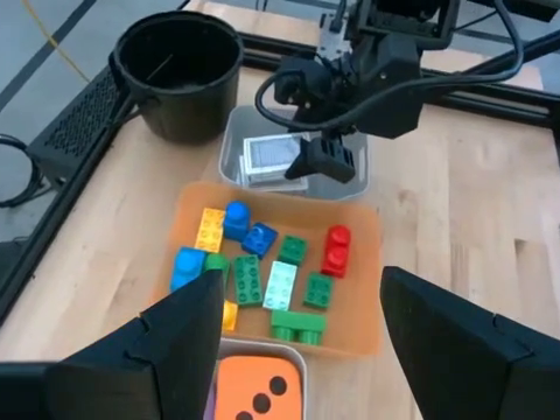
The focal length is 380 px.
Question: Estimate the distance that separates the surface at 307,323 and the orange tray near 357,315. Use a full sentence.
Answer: The actual distance between the surface at 307,323 and the orange tray near 357,315 is close to 81 mm.

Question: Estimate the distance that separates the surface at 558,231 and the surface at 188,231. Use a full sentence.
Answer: The actual distance between the surface at 558,231 and the surface at 188,231 is close to 543 mm.

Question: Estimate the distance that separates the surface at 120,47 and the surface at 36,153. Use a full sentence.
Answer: The actual distance between the surface at 120,47 and the surface at 36,153 is close to 547 mm.

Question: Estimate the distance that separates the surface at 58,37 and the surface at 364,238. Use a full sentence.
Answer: The actual distance between the surface at 58,37 and the surface at 364,238 is close to 2241 mm.

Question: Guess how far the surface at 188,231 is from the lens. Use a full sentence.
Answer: The estimated depth of the surface at 188,231 from the camera is 516 mm.

